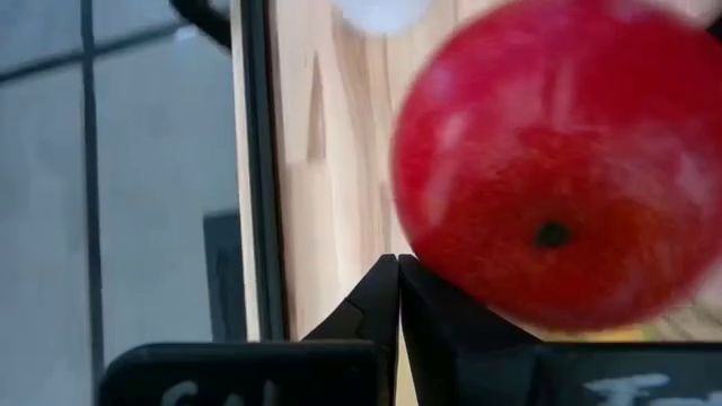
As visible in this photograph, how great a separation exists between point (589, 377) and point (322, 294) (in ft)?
0.961

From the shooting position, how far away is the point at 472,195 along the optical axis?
0.078m

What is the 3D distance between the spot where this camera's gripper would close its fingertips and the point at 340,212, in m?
0.213

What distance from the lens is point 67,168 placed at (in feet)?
5.012

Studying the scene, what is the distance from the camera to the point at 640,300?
0.079 meters

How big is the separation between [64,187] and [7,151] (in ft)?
1.315

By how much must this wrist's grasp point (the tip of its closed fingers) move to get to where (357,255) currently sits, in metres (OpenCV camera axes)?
(-0.016, 0.022, 0.202)

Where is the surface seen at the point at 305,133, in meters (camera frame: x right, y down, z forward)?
(-0.055, -0.067, 0.336)

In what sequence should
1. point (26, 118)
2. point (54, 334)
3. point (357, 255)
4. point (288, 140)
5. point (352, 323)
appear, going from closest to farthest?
1. point (352, 323)
2. point (357, 255)
3. point (288, 140)
4. point (54, 334)
5. point (26, 118)

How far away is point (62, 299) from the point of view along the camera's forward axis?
1.465 metres

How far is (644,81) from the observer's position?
0.066 m

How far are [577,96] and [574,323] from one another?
0.050 meters

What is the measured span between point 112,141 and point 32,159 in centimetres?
44.4

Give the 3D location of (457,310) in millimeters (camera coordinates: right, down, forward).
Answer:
(18, 20, 70)

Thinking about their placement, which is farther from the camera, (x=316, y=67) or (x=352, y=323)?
(x=316, y=67)

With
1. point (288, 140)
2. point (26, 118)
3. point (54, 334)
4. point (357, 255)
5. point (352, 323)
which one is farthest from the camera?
point (26, 118)

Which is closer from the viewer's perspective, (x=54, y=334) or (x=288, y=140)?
(x=288, y=140)

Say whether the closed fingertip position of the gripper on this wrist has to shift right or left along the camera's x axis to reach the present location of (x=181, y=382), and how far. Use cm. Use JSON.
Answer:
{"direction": "left", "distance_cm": 2.9}

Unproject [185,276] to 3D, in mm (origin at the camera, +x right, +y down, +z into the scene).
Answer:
(-650, 255, 1320)

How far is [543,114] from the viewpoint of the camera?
0.070m

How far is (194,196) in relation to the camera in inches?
52.77

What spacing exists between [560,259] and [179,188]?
1.480 meters

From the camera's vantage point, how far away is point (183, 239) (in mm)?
1336

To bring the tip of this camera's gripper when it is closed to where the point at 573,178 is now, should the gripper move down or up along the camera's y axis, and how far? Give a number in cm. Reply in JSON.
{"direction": "up", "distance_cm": 2.5}

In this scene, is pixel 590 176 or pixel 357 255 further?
pixel 357 255

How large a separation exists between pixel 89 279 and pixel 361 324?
1784 mm

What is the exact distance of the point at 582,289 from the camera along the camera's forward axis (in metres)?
0.080
